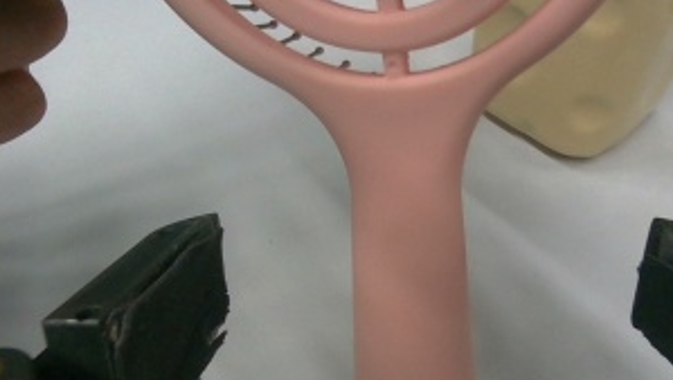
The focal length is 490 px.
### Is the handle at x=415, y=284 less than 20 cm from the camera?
Yes.

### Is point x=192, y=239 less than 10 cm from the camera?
Yes.

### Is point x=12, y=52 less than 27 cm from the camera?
Yes.

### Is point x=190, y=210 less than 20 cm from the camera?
No.

